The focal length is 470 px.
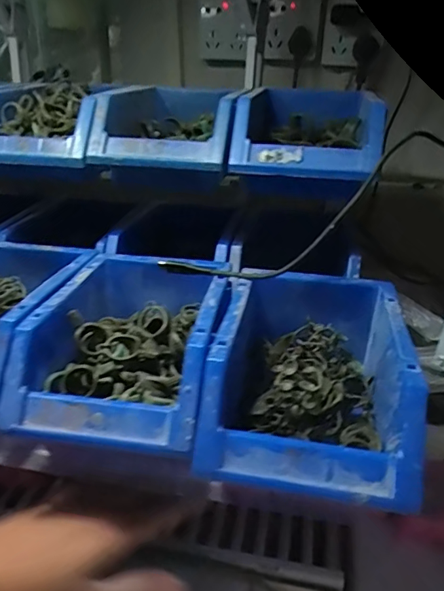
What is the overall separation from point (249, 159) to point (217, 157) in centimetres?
2.9

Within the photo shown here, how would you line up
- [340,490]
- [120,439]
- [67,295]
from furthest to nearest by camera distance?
[67,295] → [120,439] → [340,490]

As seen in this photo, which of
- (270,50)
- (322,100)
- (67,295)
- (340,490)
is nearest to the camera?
(340,490)

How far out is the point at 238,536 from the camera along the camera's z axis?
0.376 m

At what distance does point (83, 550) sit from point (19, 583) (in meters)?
0.037

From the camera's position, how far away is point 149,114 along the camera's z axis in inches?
19.88

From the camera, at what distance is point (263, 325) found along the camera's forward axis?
15.81 inches

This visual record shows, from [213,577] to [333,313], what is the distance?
0.218 m

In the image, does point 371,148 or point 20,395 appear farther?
point 371,148

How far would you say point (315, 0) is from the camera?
662 mm

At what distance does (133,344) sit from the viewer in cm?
33.6

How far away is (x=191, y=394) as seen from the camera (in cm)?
27.9

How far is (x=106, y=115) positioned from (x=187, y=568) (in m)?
0.373

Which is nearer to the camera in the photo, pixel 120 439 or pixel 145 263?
pixel 120 439

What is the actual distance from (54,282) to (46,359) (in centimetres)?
6.7

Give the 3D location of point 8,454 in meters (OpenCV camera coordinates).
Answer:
(-0.139, 0.104, 0.309)

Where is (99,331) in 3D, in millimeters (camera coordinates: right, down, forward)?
(-91, 27, 353)

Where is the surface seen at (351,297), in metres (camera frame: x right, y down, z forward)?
(0.104, 0.001, 0.381)

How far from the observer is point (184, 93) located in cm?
53.1

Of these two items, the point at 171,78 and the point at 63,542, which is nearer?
the point at 63,542

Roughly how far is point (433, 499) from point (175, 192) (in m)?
0.400

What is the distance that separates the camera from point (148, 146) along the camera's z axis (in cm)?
40.3

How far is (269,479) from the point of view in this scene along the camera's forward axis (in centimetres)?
25.5
